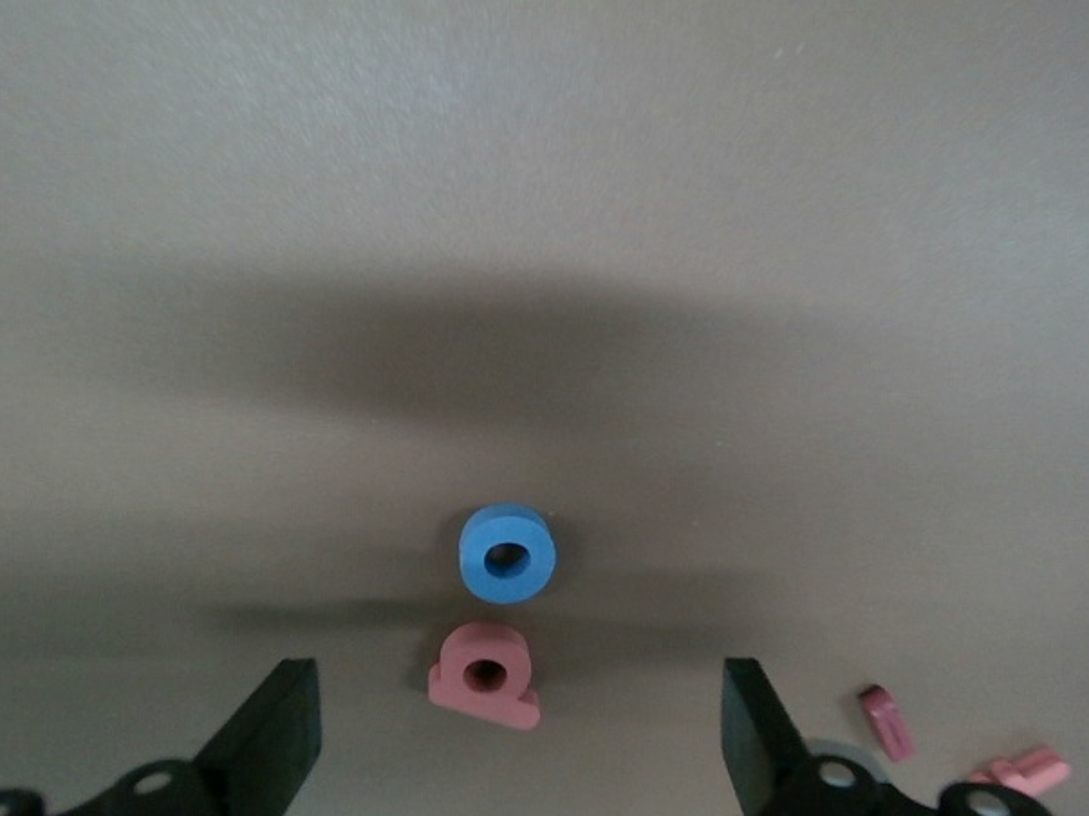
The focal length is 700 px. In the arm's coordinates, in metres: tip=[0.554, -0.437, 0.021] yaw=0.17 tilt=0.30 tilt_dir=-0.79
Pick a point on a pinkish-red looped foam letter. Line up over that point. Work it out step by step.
Pinkish-red looped foam letter: pixel (488, 676)
Going straight down, the gripper lands at: (508, 605)
Offset right in the image ~ -0.007 m
Offset up in the image ~ -0.021 m
Image right, in the arm's axes = (cos(yaw), sin(yaw)) = (cos(0.17), sin(0.17)) = (0.986, 0.169)
Image up, in the arm's axes = (-sin(yaw), cos(yaw)) = (-0.169, 0.986)
Move = offset right * image right + offset up * image up = -0.007 * (0.986, 0.169) + (-0.021) * (-0.169, 0.986) = (-0.003, -0.022) m
New position = tip + move = (0.554, -0.437) + (-0.003, -0.022) = (0.551, -0.459) m
Length of the move = sqrt((-0.003)**2 + (-0.022)**2) = 0.022 m
Lined up before moving (within 0.02 m)? 0.022 >= 0.02, so no
